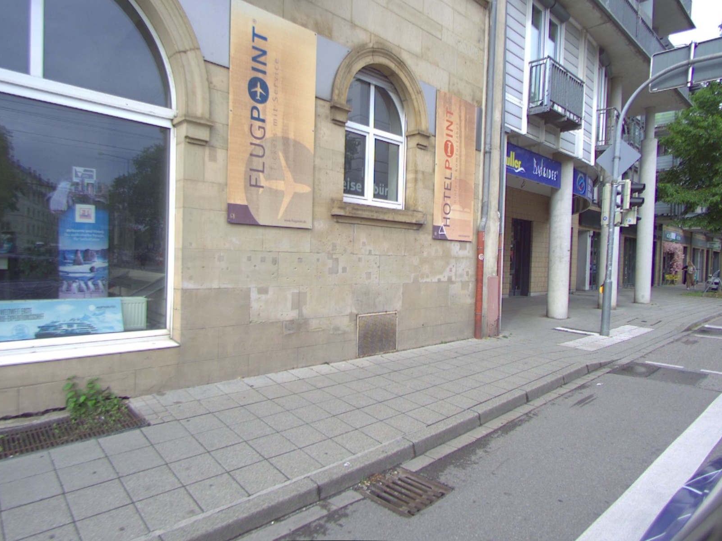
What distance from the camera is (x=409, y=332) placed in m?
6.63

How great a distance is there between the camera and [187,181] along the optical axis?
4.19 meters

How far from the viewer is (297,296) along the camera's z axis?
204 inches

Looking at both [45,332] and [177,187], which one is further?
[177,187]

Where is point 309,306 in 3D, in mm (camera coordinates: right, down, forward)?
(-617, 407, 5299)

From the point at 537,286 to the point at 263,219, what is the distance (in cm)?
1632

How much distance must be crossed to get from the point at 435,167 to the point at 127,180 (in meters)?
4.39

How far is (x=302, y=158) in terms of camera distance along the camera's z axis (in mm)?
5131

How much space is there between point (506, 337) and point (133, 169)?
256 inches

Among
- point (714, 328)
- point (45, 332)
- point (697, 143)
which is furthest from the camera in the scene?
point (697, 143)

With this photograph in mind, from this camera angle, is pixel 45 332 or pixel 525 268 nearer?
pixel 45 332

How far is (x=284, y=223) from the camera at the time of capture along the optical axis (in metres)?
5.02

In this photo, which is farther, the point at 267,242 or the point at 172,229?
the point at 267,242

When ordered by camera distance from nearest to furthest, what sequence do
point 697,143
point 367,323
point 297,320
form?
1. point 297,320
2. point 367,323
3. point 697,143

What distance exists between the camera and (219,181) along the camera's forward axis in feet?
14.5

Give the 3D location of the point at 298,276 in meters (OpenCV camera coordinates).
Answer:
(-0.73, 0.06, 5.17)

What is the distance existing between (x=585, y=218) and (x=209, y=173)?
21.3m

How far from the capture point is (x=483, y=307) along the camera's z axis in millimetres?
7860

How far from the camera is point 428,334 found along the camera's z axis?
692 centimetres

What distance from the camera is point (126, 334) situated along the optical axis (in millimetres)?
4094

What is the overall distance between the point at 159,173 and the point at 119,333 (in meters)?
1.51

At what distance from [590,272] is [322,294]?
2138 cm

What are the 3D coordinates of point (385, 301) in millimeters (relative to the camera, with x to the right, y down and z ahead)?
(331, 418, 6232)
